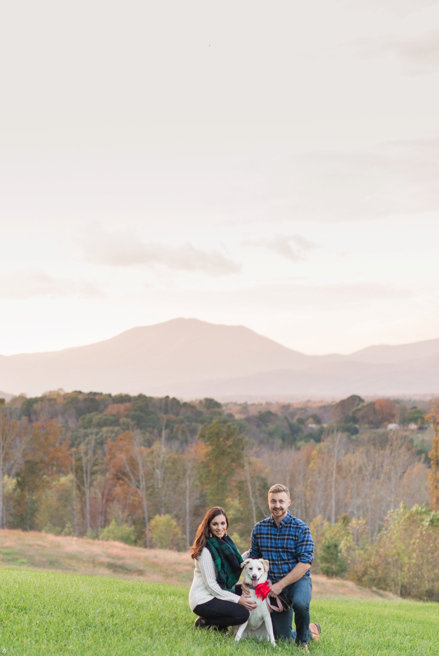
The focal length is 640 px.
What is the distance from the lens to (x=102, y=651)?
7.53m

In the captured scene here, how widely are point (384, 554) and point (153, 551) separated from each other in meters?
16.1

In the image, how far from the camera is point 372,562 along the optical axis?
41901 millimetres

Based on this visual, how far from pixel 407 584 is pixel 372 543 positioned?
18173 millimetres

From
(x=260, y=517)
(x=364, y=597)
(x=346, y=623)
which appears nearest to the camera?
(x=346, y=623)

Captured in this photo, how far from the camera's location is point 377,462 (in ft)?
221

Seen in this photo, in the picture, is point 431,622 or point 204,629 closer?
point 204,629

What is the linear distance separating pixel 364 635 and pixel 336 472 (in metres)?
58.0

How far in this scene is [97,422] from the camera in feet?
243

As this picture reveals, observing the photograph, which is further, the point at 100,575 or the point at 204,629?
the point at 100,575

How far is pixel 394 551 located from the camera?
4149 centimetres

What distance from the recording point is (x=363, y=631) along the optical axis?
11056 mm

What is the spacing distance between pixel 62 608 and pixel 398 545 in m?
36.0

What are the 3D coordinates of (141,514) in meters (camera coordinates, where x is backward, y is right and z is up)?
(-60.32, -7.35, -17.62)

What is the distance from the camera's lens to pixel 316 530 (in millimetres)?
55844

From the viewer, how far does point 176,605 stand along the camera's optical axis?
10.9m

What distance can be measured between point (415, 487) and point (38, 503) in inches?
1412

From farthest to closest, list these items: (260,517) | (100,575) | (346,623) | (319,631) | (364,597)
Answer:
(260,517), (364,597), (100,575), (346,623), (319,631)

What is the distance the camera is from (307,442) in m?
79.6

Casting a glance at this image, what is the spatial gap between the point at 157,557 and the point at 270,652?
27.5 meters

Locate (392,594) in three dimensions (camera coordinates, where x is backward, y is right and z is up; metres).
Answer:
(-36.55, 9.87, -15.22)

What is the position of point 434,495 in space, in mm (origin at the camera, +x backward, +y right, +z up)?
(-53245, 17853, -13966)

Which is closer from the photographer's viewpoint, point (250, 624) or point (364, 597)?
point (250, 624)
